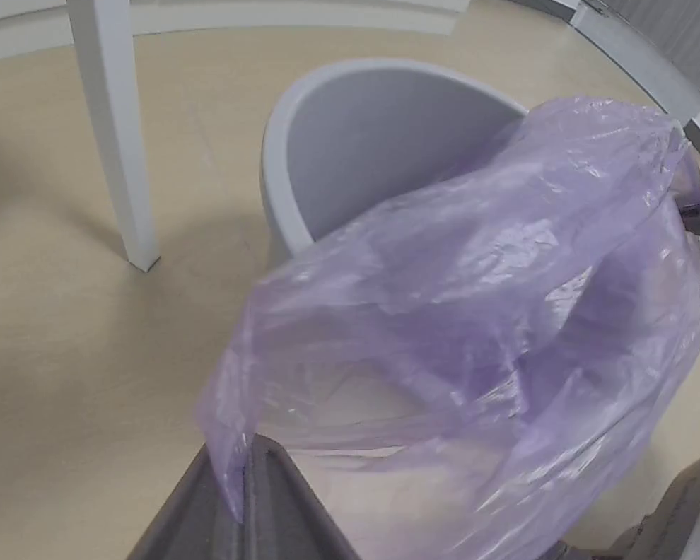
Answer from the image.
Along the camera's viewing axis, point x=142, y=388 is 28.0 cm out.
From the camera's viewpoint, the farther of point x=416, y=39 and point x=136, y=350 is point x=416, y=39.
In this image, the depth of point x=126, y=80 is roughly 16.7 cm.
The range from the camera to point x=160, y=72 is 49.5 cm.
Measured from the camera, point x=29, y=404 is 23.0 cm away.
